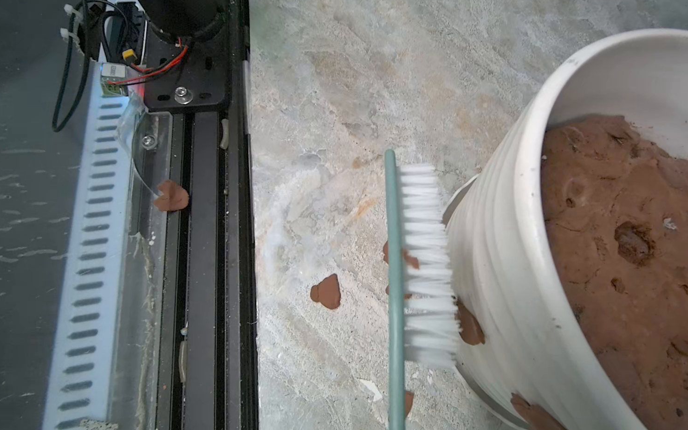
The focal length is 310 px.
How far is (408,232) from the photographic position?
0.10 m

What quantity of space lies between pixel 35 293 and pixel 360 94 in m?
0.29

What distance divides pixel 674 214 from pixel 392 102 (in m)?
0.22

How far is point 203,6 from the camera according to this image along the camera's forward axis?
0.937 ft

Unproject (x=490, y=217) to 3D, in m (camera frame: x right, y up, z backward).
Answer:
(0.055, -0.001, -0.109)

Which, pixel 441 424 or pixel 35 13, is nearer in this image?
pixel 441 424

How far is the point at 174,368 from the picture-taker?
25.1 centimetres

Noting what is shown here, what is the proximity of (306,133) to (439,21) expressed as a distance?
0.568 feet

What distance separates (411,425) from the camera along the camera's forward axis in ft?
0.78

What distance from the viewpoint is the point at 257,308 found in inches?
10.30

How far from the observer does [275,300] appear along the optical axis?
26.2 centimetres

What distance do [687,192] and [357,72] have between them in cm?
25.5

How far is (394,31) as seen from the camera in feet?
1.00

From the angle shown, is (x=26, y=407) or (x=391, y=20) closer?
(x=26, y=407)

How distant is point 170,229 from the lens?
272 mm

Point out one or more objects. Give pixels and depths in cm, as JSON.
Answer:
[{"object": "teal-backed brush", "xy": [393, 282], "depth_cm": 9.0}]

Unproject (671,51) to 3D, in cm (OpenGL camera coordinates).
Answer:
(14.8, 6.9, -12.2)

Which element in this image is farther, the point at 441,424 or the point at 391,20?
the point at 391,20
